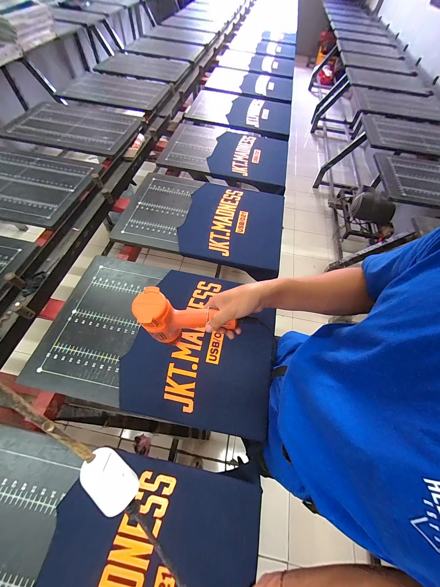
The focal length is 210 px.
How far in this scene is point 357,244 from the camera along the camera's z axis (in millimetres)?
2133

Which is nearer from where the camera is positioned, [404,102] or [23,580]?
[23,580]

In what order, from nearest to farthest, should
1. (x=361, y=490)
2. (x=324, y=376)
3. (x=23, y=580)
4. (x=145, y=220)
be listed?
(x=361, y=490), (x=324, y=376), (x=23, y=580), (x=145, y=220)

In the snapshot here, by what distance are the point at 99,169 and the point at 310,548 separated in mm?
2095

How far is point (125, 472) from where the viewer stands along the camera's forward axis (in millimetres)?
248

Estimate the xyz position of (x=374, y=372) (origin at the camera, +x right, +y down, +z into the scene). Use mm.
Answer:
(175, 90, 243)

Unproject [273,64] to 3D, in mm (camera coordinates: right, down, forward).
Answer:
(499, -2126, 1995)

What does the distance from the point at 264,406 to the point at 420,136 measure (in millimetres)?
1980

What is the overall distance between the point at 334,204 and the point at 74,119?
7.135 ft

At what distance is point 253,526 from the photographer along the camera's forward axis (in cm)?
42.5

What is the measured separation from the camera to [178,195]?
0.899m

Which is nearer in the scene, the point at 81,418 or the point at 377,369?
the point at 377,369

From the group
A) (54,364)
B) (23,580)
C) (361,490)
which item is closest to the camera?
(361,490)

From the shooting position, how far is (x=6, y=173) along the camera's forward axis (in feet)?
2.992

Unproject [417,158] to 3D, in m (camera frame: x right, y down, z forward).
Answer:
(1.140, -0.781, 1.242)

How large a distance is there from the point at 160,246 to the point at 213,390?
0.500 metres

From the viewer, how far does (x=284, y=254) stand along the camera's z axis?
6.646ft

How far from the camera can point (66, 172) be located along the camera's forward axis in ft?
3.083

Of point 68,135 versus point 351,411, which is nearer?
point 351,411

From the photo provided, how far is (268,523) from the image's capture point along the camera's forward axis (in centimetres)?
111.7

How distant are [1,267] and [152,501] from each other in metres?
0.770

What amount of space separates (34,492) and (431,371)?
26.50 inches

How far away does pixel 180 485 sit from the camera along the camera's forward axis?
0.436m
